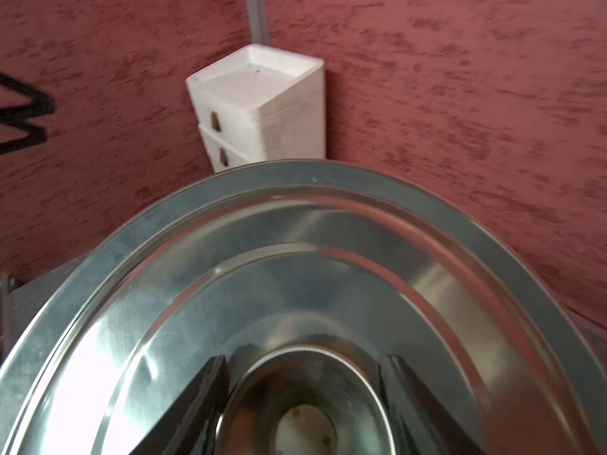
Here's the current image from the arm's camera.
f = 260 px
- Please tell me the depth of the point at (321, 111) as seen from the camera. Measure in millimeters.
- That's 553mm.
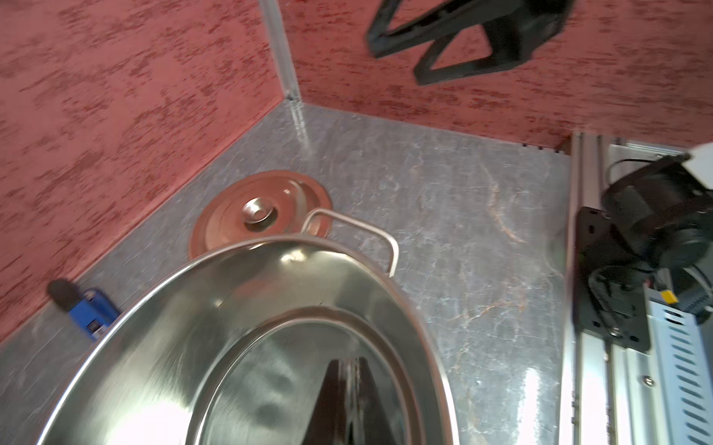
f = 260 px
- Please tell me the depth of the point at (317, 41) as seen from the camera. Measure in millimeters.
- That's 673mm.
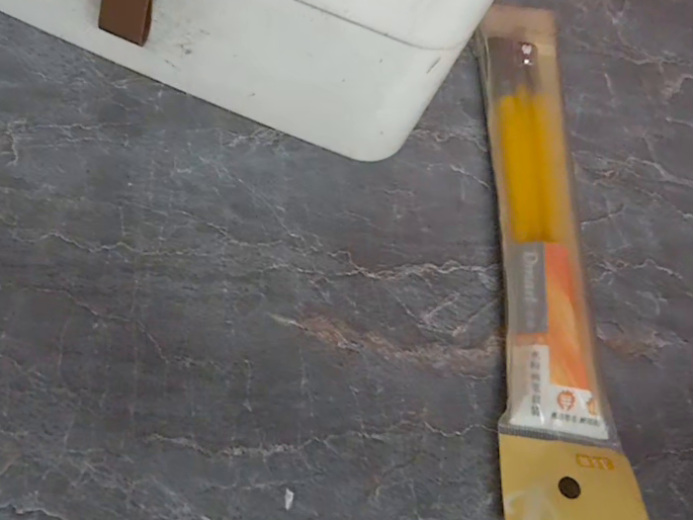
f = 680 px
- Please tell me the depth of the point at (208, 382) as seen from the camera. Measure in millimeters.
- That's 261mm.
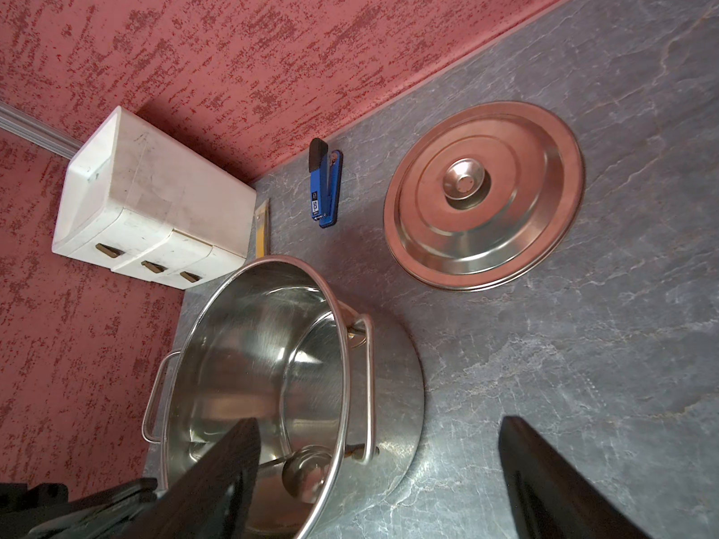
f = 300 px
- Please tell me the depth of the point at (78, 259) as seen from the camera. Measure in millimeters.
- That's 690mm.
